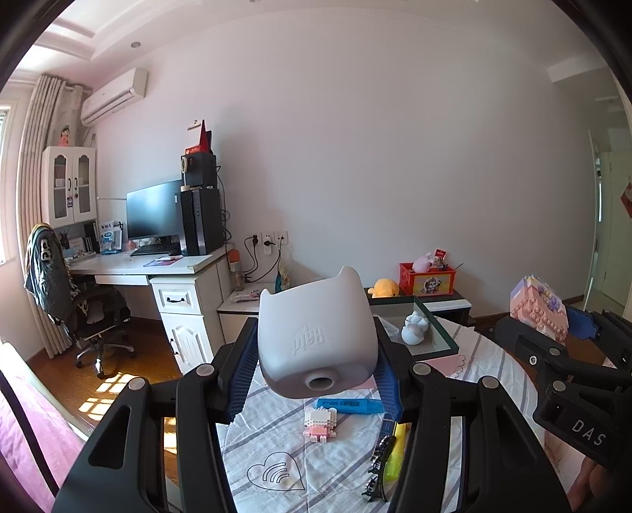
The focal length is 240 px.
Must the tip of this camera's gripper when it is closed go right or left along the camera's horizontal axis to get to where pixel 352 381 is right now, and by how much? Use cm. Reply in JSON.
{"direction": "right", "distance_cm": 1.7}

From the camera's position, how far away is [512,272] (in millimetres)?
1535

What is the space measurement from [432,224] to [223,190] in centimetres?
142.1

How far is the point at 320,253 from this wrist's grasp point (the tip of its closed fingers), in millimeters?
1452

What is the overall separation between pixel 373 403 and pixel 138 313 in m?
2.327

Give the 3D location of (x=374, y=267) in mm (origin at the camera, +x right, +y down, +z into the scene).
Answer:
(423, 48, 1583)

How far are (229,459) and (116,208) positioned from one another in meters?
2.211

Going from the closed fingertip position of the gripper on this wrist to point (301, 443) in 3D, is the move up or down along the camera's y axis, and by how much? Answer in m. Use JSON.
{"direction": "down", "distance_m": 0.206}

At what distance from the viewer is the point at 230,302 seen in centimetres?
136.2

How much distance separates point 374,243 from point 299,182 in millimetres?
618

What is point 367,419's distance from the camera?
0.946ft

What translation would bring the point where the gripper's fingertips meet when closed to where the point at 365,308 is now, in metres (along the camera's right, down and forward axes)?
(0.023, -0.015, -0.033)

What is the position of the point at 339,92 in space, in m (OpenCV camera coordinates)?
(0.187, -1.102, 1.323)

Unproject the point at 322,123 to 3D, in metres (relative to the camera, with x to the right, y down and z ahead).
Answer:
(0.076, -0.871, 1.381)

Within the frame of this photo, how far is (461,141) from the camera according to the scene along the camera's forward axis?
134.1cm

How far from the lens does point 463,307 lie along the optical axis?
3.954ft

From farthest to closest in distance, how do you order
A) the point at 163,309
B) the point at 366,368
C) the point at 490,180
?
the point at 490,180 > the point at 163,309 > the point at 366,368

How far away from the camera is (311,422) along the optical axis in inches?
10.73

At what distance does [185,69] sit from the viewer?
4.217ft

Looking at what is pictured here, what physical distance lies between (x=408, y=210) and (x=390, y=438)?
147.1 cm

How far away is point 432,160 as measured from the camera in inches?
54.84

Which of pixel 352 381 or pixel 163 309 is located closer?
pixel 352 381

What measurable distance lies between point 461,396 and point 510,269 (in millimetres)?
2180

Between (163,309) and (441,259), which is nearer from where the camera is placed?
(163,309)

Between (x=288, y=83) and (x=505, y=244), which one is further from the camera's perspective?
(x=505, y=244)

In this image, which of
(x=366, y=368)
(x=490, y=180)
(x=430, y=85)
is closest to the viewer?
(x=366, y=368)

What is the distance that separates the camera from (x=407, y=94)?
4.240 ft
